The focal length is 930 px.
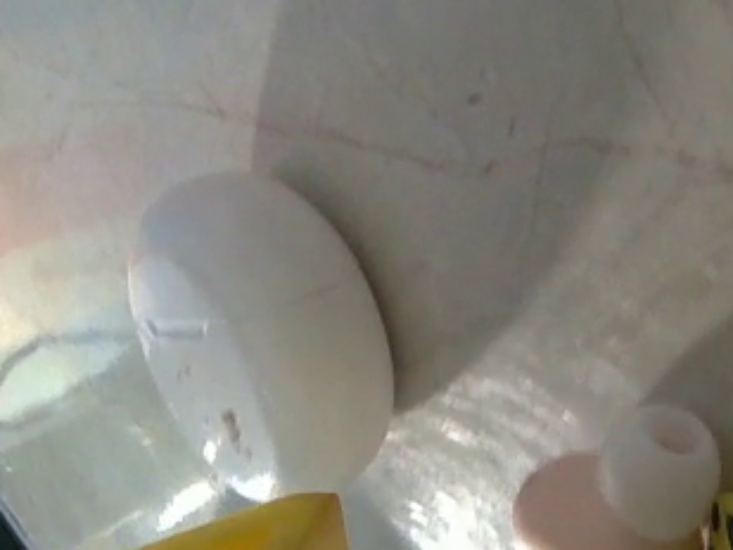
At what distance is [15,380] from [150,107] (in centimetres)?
19.2

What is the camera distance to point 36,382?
310mm

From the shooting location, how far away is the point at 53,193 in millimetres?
232

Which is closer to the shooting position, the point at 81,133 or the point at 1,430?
the point at 81,133

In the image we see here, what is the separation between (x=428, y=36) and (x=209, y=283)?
45 millimetres

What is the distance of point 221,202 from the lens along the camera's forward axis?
0.129 meters

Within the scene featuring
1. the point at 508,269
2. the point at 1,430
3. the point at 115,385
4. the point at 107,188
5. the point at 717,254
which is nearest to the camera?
the point at 717,254

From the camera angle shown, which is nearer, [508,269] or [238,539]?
[238,539]

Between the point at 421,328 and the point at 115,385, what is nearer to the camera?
the point at 421,328

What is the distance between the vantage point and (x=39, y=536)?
1.318 feet

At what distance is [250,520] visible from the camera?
8.8 centimetres

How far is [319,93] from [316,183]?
1.4 centimetres

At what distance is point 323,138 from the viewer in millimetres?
129

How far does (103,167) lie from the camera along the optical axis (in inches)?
7.85

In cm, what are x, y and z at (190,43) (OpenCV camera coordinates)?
(-2.7, -3.7, 15.0)

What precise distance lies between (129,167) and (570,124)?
0.384 ft

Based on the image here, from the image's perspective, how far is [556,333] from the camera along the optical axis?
104mm

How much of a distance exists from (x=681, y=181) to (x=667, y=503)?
31mm

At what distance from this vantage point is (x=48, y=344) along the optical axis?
0.933ft

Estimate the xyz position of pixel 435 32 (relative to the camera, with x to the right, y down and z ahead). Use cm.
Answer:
(0.8, -2.7, 10.2)

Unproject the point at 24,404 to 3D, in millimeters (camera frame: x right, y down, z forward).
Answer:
(-112, 42, 337)

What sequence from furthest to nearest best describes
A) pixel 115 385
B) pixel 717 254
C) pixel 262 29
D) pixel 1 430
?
pixel 1 430 → pixel 115 385 → pixel 262 29 → pixel 717 254
